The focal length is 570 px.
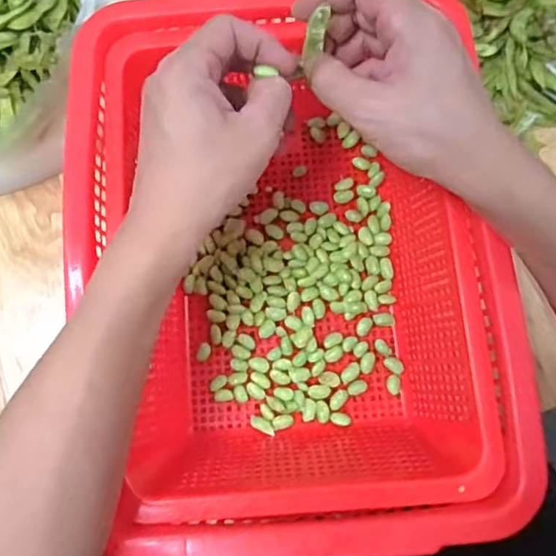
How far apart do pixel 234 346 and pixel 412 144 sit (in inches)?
7.68

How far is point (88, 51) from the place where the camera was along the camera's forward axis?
13.96 inches

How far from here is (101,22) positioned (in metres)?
0.357

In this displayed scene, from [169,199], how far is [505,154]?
17.5 cm

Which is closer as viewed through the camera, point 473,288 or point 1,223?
point 473,288

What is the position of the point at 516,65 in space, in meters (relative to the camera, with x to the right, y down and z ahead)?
(0.190, -0.171, 0.441)

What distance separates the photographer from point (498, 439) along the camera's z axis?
326 millimetres

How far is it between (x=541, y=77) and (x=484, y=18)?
0.215 ft

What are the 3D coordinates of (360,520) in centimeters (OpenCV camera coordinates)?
(4.5, 13.2, 32.6)

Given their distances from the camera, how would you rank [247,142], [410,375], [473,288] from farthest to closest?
[410,375], [473,288], [247,142]

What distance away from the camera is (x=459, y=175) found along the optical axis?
0.297 metres

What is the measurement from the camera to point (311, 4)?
31.4 centimetres

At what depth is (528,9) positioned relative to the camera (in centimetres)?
43.8

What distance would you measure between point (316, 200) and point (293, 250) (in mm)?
45

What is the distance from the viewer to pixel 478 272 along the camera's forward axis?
1.134ft

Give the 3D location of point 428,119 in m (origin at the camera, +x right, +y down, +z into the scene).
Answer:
(0.077, -0.083, 0.285)

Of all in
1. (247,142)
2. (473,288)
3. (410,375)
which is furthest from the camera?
(410,375)

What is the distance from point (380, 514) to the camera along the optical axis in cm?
32.8

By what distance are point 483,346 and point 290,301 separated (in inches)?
5.39

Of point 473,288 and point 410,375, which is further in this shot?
point 410,375

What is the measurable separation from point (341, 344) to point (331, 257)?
0.209ft

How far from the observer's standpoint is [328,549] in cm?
31.7
